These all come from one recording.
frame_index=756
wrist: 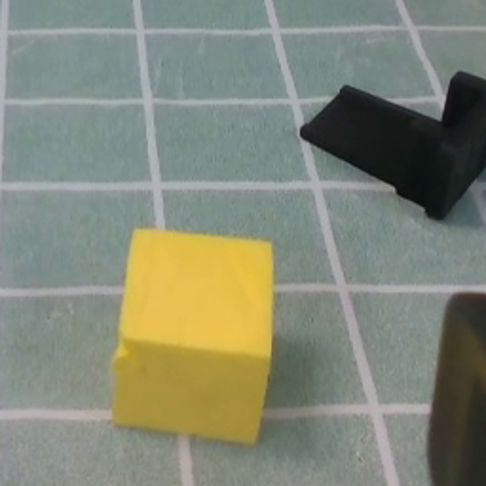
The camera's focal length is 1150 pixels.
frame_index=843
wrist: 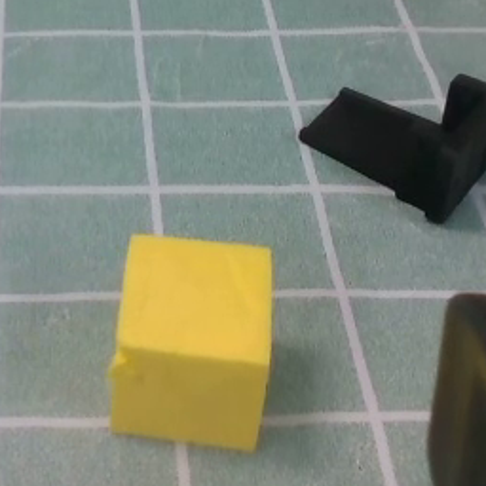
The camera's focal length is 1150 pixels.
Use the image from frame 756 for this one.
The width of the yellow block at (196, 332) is 1.3 inches.
